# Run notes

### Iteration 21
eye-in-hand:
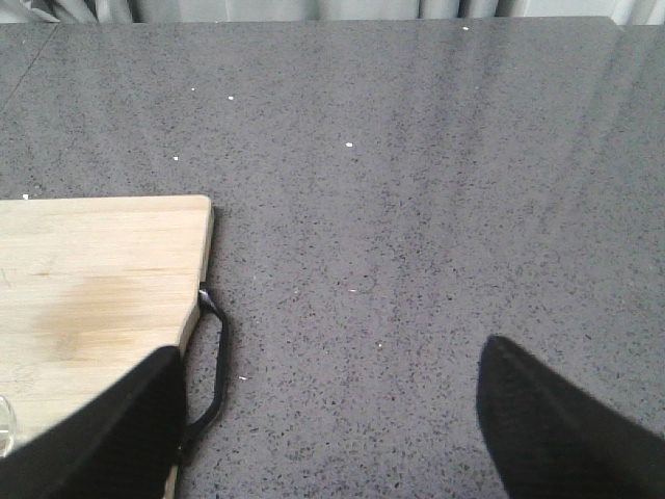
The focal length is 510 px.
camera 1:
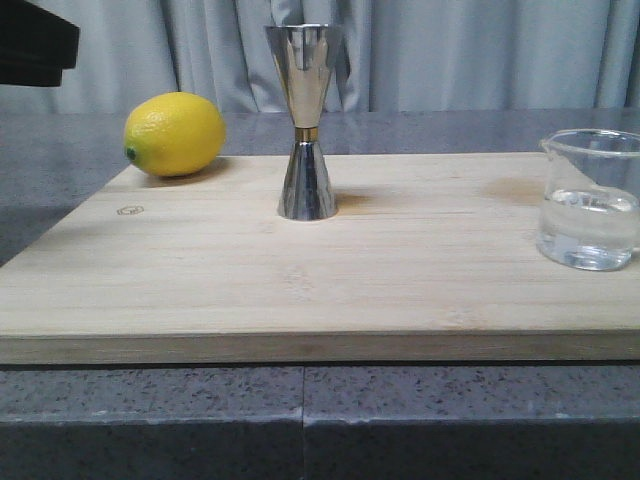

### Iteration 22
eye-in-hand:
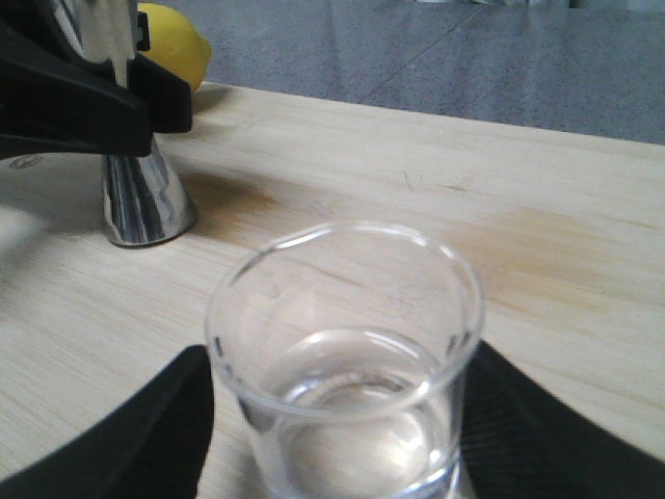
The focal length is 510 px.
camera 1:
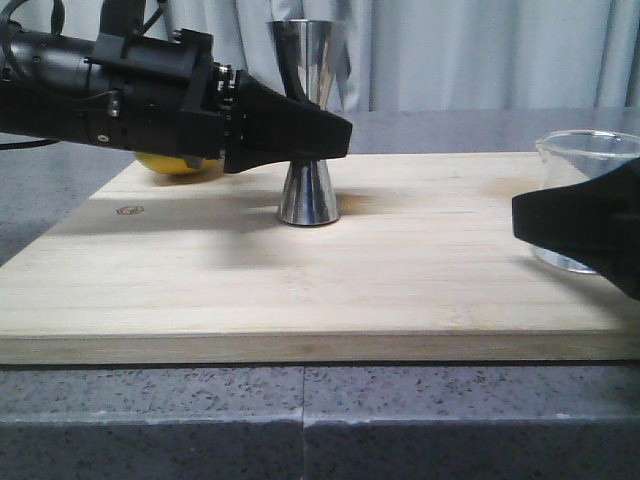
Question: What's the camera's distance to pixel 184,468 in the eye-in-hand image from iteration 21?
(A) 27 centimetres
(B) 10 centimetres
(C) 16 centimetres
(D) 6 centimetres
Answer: (A)

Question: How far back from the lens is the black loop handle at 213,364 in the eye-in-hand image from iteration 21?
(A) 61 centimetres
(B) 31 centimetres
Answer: (B)

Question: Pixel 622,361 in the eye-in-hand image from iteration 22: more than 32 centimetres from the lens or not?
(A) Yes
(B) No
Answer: (B)

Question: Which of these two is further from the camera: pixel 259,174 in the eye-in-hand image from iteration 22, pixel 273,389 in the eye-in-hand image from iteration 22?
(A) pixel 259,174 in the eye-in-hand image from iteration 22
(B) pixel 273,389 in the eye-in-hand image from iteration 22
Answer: (A)

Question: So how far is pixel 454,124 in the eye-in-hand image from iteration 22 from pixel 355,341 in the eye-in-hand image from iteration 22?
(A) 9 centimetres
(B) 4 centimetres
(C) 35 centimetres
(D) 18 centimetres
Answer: (D)

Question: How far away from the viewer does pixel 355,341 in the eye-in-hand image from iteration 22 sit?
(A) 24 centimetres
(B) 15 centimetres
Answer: (B)

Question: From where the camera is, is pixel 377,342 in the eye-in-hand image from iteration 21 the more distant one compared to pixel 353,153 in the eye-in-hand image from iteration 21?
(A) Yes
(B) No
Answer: (B)

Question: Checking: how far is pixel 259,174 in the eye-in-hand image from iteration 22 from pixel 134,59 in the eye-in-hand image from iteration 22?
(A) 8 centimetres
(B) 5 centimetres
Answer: (A)

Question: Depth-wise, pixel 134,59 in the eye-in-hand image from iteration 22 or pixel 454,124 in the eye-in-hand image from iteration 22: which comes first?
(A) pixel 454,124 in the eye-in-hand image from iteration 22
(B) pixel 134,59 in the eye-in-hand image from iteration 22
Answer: (B)

